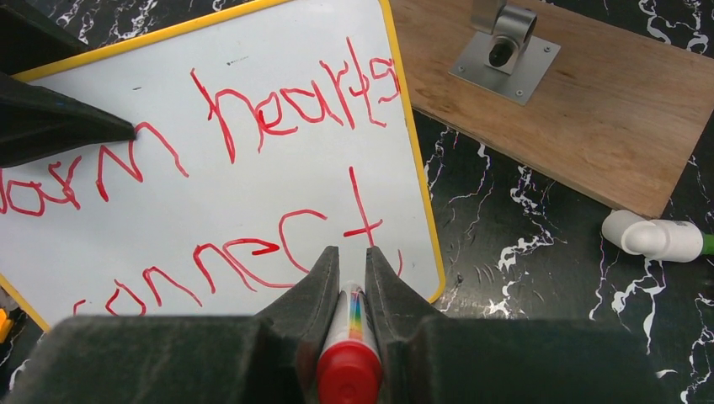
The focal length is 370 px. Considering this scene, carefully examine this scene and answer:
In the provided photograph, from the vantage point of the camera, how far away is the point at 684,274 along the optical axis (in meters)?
0.343

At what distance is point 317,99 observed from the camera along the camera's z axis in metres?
0.257

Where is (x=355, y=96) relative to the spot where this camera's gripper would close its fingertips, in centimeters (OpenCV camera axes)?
(0.0, -9.7, 10.9)

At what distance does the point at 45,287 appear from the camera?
0.294m

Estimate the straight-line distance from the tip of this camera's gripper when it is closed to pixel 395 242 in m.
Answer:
0.167

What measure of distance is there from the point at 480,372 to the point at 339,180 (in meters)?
0.258

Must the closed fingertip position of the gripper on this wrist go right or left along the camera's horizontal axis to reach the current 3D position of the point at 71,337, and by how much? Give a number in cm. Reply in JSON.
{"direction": "left", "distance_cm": 2.4}

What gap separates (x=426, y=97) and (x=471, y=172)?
0.358 feet

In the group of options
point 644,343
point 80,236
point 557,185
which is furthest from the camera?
point 557,185

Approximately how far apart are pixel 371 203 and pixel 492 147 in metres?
0.197

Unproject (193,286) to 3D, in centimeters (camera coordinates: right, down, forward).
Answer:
(-14.0, 6.9, 30.9)

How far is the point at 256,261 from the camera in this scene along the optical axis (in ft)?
1.003

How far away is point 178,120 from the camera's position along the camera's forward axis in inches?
9.88

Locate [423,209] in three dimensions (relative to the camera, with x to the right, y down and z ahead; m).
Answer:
(0.054, 0.003, 0.304)

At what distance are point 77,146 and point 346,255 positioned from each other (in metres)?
0.206

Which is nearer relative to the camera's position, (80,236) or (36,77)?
(36,77)

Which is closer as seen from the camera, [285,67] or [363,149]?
[285,67]

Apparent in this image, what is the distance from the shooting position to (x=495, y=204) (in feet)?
1.292

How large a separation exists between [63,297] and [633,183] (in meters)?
0.542

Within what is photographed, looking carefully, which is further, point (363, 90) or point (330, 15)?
point (363, 90)

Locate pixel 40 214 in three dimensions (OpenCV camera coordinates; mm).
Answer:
(-233, 6, 265)

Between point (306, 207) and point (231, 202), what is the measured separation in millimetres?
58

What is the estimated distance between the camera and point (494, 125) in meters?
0.416

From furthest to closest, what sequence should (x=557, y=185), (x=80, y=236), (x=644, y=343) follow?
(x=557, y=185)
(x=644, y=343)
(x=80, y=236)

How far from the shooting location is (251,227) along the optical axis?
0.957 feet

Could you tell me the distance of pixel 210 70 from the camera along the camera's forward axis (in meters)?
0.238

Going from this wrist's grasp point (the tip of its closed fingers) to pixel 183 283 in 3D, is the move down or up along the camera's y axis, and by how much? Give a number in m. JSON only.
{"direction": "down", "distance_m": 0.046}
